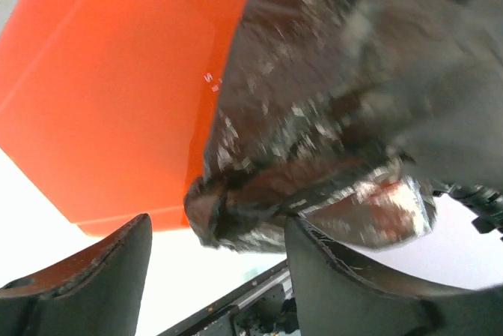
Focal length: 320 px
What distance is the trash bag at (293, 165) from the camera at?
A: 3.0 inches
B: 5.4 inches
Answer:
B: 5.4 inches
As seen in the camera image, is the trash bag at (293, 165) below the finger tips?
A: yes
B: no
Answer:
B: no
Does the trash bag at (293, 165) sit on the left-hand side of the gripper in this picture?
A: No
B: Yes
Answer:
A: No
